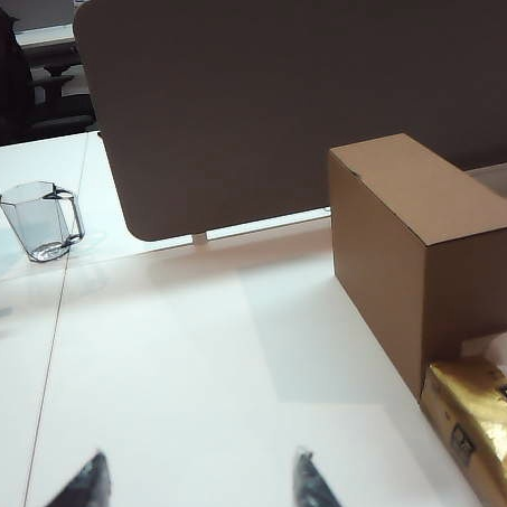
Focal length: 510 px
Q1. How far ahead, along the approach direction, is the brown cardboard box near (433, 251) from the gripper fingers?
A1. 28.2 centimetres

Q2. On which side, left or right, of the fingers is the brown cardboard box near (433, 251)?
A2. right

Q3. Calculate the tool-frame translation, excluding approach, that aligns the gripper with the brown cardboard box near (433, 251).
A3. right: 14.6 centimetres, down: 9.6 centimetres

